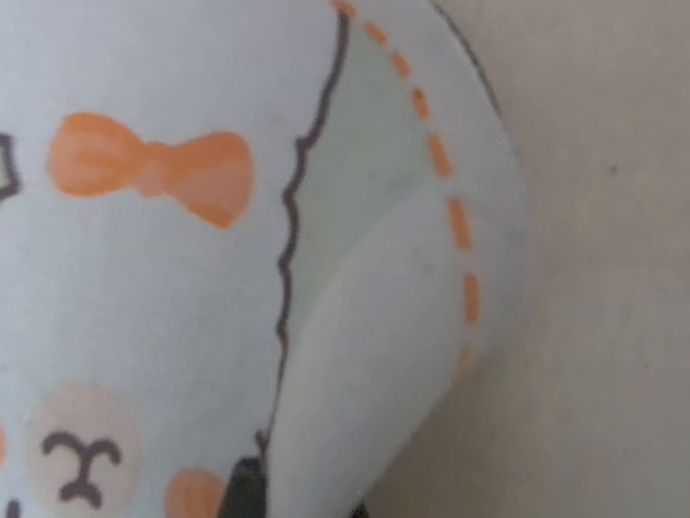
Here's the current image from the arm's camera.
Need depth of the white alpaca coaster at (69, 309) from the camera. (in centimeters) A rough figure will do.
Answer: 11 centimeters.
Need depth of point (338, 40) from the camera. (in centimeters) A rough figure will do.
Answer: 10 centimeters.
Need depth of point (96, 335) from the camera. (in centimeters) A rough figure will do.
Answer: 11 centimeters.
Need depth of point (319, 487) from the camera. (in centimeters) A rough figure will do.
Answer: 9 centimeters.
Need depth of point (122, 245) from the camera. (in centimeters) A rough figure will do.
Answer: 11 centimeters.
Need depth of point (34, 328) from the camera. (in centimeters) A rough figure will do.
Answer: 11 centimeters.
